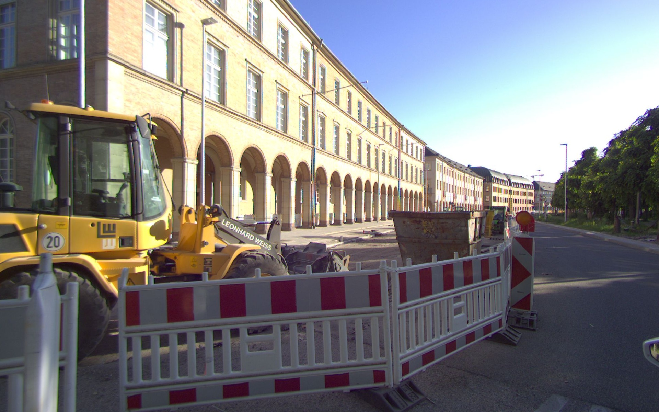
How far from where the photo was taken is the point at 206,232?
4659mm

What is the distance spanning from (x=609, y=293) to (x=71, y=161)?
29.1 ft

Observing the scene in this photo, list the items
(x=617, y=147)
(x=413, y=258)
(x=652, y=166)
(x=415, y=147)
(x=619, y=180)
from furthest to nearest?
(x=415, y=147) → (x=617, y=147) → (x=619, y=180) → (x=652, y=166) → (x=413, y=258)

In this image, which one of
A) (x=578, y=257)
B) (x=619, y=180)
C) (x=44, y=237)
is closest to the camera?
(x=44, y=237)

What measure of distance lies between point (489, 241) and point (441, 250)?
31.7ft

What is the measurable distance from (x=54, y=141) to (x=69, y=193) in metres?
0.72

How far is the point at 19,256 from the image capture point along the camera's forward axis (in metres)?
3.44

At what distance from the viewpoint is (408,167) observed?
190 feet

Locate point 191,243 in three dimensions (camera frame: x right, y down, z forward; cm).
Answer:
(-193, 47, 464)

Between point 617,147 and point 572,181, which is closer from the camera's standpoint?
point 617,147

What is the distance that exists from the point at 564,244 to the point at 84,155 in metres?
17.3

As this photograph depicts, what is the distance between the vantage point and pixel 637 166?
99.7ft

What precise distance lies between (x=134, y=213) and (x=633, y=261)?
43.9ft

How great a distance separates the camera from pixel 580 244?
15121 mm

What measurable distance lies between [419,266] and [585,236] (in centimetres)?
1708

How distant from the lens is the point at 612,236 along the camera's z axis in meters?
18.0

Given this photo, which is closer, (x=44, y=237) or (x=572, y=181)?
(x=44, y=237)

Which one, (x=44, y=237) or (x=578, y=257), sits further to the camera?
(x=578, y=257)

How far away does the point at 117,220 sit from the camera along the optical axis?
12.8 ft

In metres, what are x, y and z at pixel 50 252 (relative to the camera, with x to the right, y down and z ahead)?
(-3.03, 0.46, 3.64)

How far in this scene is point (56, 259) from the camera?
135 inches

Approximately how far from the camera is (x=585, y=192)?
48.4m

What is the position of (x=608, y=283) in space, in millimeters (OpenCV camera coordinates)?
(5929, 1540, 7263)
